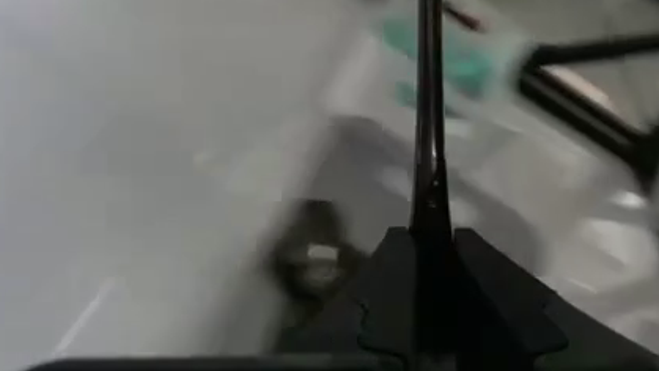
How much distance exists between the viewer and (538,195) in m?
0.461

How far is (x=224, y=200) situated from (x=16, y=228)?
9.8 centimetres

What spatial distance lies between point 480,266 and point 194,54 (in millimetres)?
319

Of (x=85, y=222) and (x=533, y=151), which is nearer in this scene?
(x=85, y=222)

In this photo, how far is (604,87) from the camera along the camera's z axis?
0.641 metres

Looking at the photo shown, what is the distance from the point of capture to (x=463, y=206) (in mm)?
395

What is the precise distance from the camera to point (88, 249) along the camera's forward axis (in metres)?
0.248

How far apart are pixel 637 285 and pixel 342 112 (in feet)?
1.045

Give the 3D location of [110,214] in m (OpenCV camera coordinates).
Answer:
(-0.106, 0.014, 0.263)

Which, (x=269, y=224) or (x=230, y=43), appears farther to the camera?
(x=230, y=43)

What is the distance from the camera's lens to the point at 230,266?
275mm

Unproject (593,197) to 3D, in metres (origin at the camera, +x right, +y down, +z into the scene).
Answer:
(0.279, 0.013, 0.512)

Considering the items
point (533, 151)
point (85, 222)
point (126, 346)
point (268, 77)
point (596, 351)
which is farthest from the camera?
point (533, 151)

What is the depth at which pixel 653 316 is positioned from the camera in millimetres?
428

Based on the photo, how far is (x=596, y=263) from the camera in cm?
43.8

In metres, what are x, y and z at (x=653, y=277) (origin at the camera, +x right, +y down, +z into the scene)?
(0.317, 0.091, 0.469)

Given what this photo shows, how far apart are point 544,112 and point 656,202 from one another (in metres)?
0.176

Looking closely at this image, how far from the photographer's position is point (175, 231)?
0.896 feet

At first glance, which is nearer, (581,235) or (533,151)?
(581,235)

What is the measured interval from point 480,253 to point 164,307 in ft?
0.633

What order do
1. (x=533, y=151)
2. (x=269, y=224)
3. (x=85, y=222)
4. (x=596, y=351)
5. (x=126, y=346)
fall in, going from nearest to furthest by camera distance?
1. (x=596, y=351)
2. (x=126, y=346)
3. (x=85, y=222)
4. (x=269, y=224)
5. (x=533, y=151)

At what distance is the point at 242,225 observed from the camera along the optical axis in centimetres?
29.4
